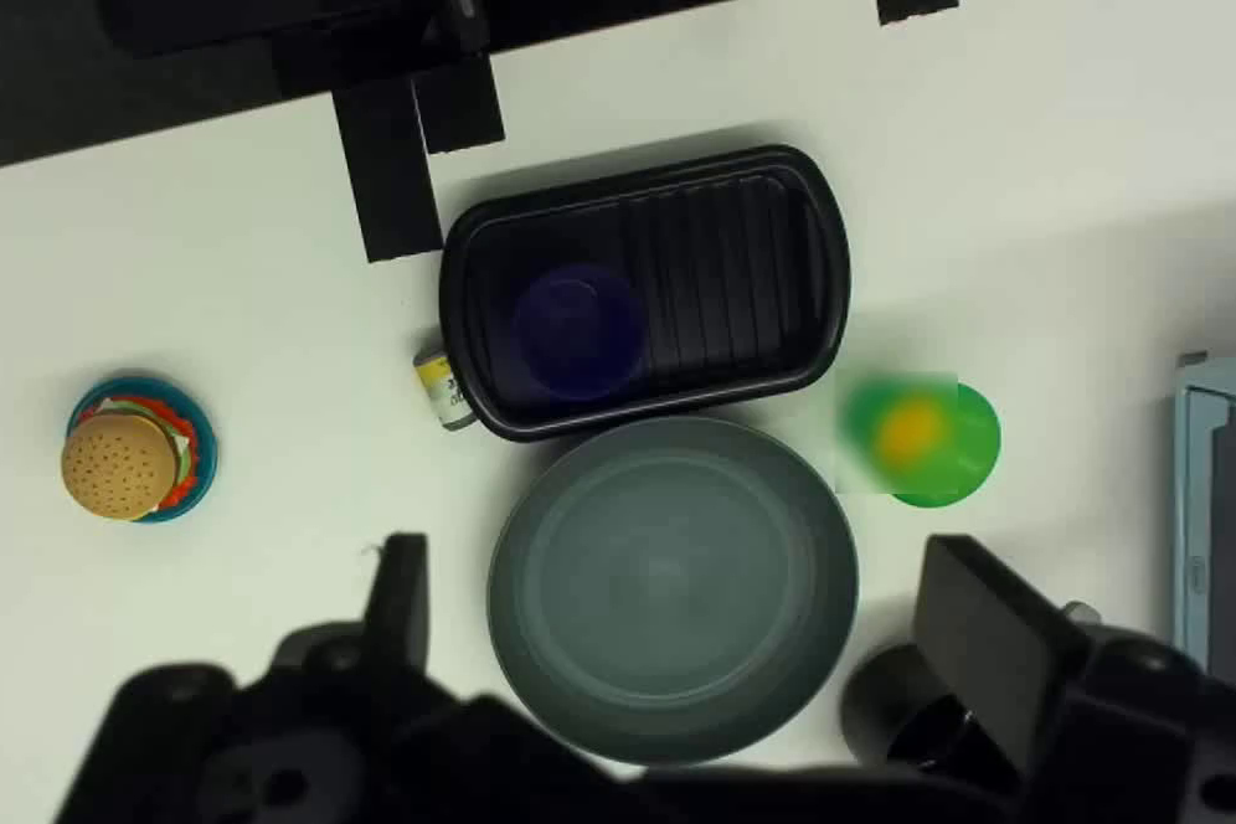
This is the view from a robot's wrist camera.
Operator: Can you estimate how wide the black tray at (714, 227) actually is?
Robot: The black tray at (714, 227) has a width of 152 millimetres.
